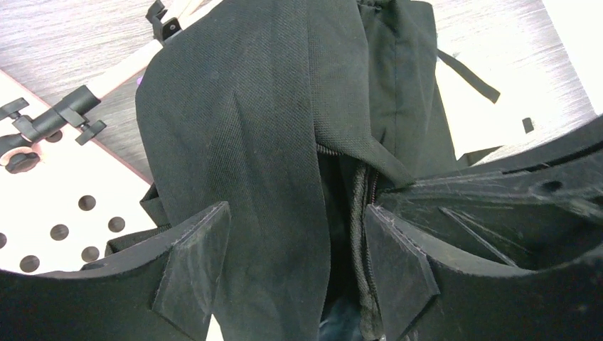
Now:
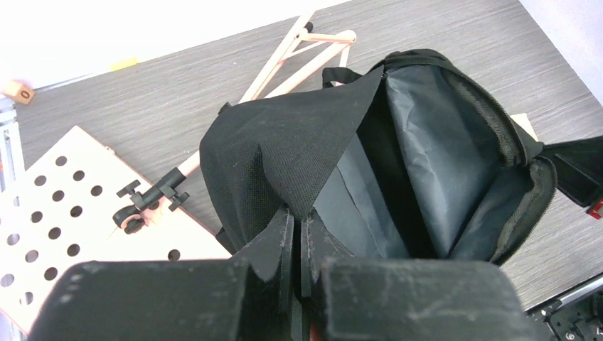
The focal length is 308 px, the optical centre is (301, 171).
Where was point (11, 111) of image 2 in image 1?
out of view
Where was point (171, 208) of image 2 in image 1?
[79, 141]
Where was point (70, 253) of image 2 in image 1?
out of view
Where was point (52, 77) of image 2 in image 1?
out of view
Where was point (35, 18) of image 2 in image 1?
out of view
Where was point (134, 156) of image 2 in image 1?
[24, 70]
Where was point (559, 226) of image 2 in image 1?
hidden
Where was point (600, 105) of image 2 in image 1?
[568, 58]
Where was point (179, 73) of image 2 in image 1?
out of view
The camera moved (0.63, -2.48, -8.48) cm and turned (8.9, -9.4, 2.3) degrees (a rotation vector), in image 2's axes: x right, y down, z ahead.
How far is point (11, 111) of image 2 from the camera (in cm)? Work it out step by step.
In image 1: out of view, so can't triangulate
Estimated depth ≈ 58.4 cm
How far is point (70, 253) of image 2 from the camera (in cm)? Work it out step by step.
In image 1: out of view, so can't triangulate
Estimated depth ≈ 46.8 cm
